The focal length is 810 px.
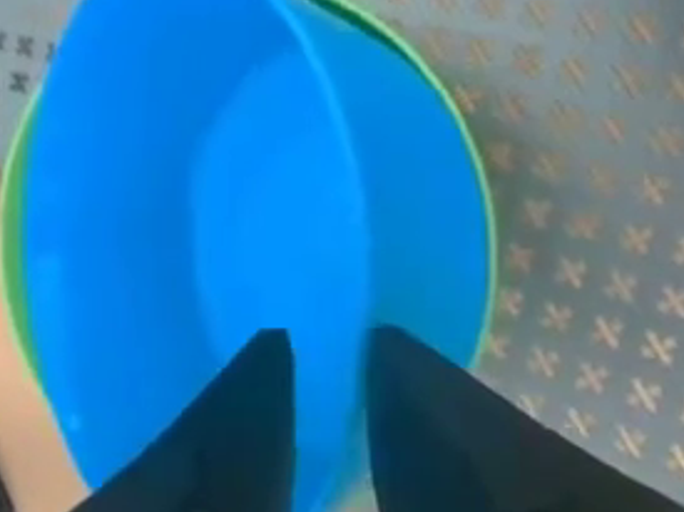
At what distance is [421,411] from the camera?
0.082 metres

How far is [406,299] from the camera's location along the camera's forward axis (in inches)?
4.77

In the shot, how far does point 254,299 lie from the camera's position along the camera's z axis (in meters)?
0.192

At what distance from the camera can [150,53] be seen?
0.172m

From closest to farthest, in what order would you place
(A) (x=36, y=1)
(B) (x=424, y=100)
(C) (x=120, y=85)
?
1. (B) (x=424, y=100)
2. (C) (x=120, y=85)
3. (A) (x=36, y=1)

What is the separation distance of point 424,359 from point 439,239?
0.042 meters

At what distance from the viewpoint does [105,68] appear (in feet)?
0.563

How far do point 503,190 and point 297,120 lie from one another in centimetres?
5.3

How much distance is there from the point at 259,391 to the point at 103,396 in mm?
113

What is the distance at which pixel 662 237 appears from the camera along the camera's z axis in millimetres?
185

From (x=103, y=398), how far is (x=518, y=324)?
0.325ft

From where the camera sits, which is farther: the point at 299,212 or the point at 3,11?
the point at 3,11

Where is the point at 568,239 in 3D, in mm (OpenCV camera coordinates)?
(51, -4, 192)

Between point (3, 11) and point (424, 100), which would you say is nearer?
point (424, 100)

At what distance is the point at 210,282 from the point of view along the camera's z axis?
0.655ft

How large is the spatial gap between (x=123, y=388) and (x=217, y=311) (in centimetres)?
2.9

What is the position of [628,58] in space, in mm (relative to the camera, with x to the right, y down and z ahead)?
(63, -44, 184)

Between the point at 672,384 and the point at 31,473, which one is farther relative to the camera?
the point at 31,473

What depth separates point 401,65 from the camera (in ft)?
0.486

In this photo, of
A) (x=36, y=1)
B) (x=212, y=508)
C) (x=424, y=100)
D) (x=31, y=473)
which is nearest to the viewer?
(x=212, y=508)

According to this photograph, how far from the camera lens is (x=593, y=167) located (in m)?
0.189

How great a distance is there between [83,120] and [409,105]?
0.082 m

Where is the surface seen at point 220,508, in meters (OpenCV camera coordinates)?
(-0.009, 0.019, 0.060)
